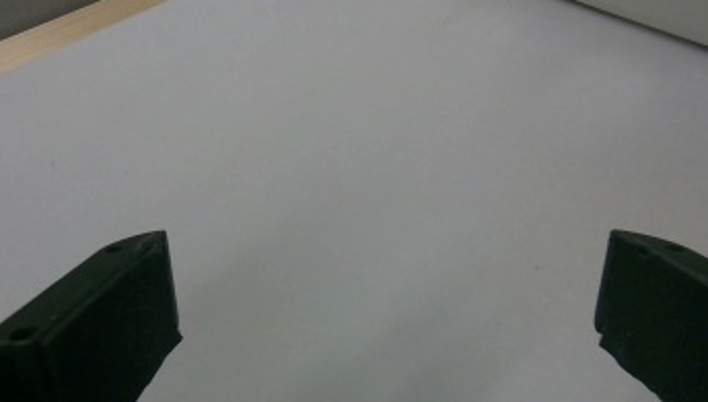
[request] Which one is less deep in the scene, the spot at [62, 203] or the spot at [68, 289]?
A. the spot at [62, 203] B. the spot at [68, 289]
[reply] B
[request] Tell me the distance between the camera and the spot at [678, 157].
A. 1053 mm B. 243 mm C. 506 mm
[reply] B
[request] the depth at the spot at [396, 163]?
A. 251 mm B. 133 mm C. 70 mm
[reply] A
